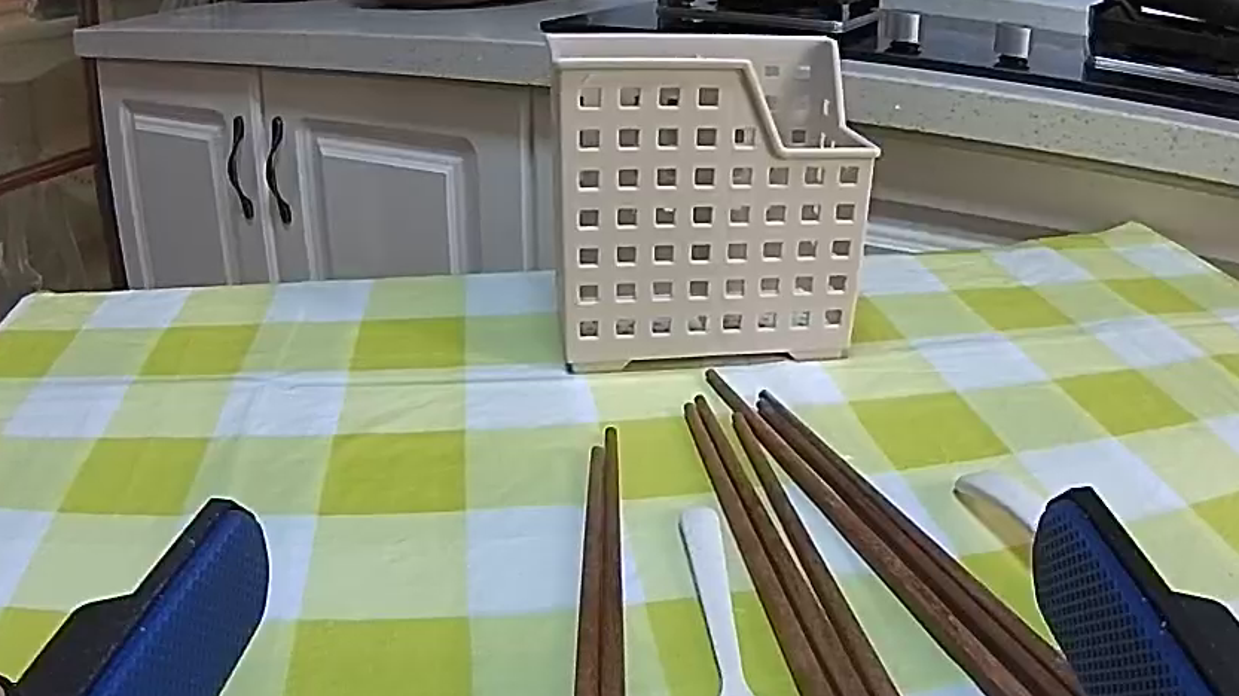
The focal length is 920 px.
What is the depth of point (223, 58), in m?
0.97
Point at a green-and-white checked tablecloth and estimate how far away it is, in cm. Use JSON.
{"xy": [383, 503], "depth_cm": 32.2}
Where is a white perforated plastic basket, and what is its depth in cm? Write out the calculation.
Position in the image: (705, 203)
Edge pixels: (555, 201), (870, 191)
Size in the image = sqrt((870 - 555)**2 + (201 - 191)**2) = 315 px
Real size ~ 14.2 cm
Distance from the camera = focal length * real size / size in the image = 920 * 14.2 / 315 = 41.5 cm
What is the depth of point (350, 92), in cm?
93.2
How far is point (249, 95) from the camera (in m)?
1.00
